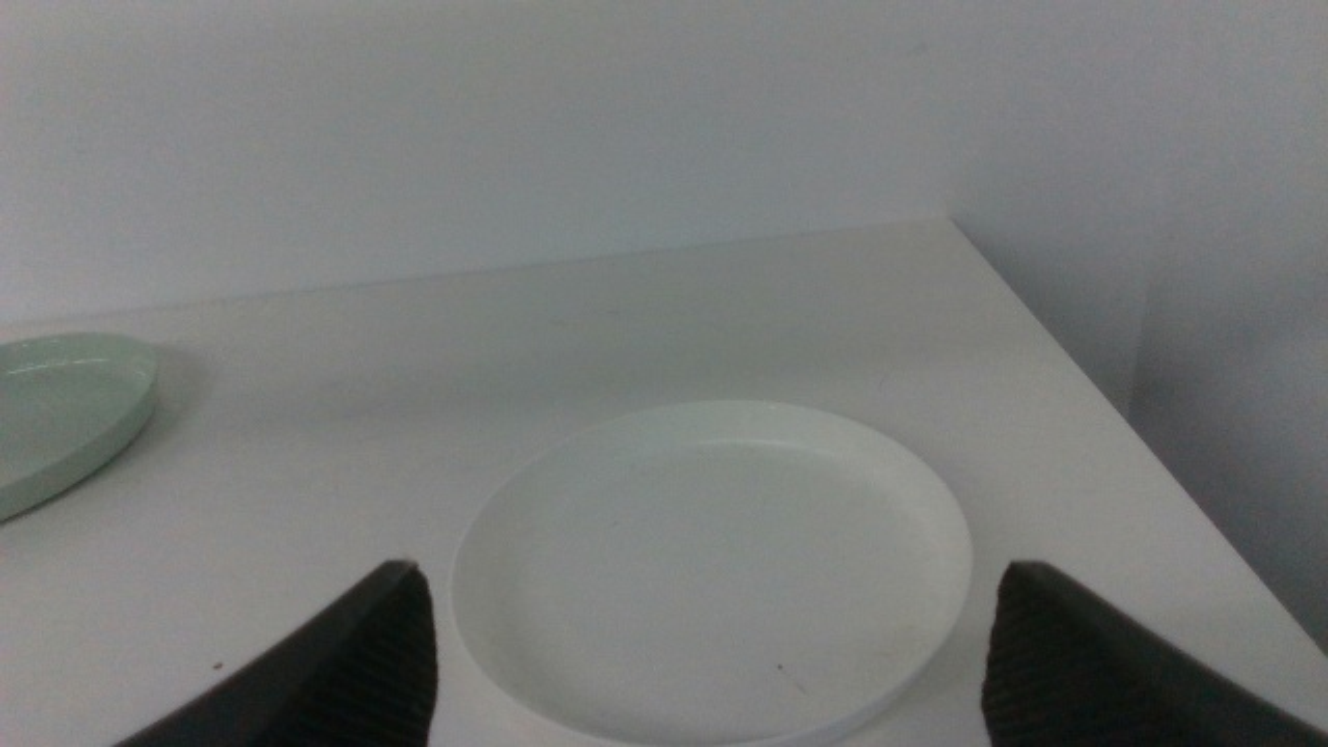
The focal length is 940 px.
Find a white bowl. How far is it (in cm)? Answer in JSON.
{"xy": [712, 565], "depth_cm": 35.6}
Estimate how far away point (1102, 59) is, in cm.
58.9
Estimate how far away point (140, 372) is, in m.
0.567
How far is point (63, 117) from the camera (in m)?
0.594
